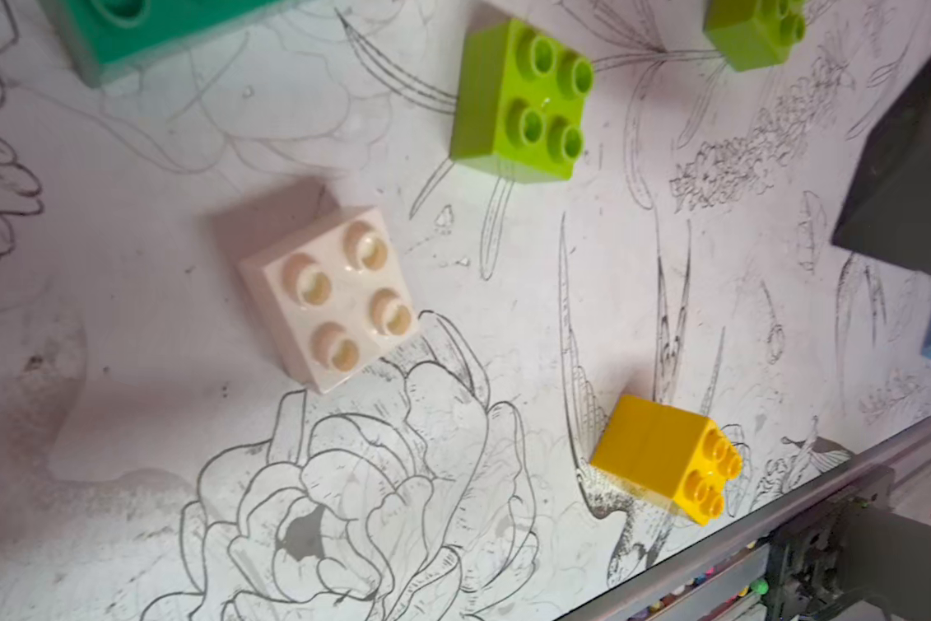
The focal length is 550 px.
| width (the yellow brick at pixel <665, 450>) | 0.034 m |
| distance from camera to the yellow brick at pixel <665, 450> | 0.209 m |
